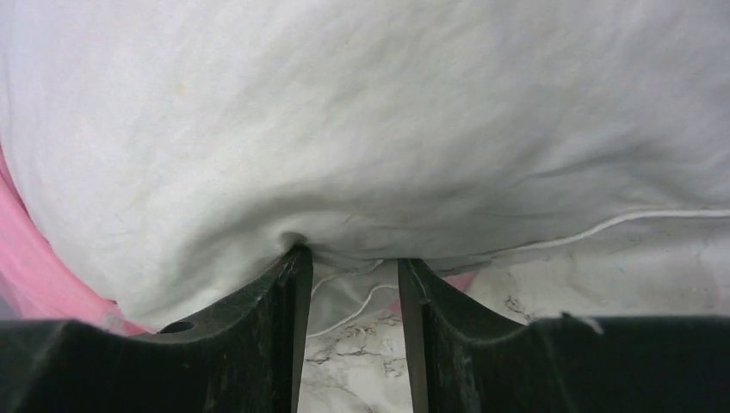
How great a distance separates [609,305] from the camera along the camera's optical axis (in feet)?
0.747

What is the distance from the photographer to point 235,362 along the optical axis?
0.209 ft

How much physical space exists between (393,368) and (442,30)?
286 millimetres

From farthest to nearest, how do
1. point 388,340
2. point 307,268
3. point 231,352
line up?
point 388,340, point 307,268, point 231,352

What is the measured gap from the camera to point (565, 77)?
90 mm

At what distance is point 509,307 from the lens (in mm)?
260

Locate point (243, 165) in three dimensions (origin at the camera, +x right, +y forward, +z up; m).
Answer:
(-0.035, 0.104, 0.012)

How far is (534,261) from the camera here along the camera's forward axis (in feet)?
0.824

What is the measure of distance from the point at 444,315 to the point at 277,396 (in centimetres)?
4.7

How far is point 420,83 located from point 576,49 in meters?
0.037

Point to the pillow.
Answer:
(388,113)

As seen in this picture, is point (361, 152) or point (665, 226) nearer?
point (361, 152)

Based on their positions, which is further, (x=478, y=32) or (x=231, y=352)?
(x=478, y=32)

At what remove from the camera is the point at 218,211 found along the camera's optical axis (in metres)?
0.109

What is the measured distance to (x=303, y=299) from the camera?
12.2cm

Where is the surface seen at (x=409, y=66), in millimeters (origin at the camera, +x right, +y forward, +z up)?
(10, 89, 34)

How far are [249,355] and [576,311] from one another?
232 millimetres

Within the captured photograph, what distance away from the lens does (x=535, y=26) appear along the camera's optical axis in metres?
0.084
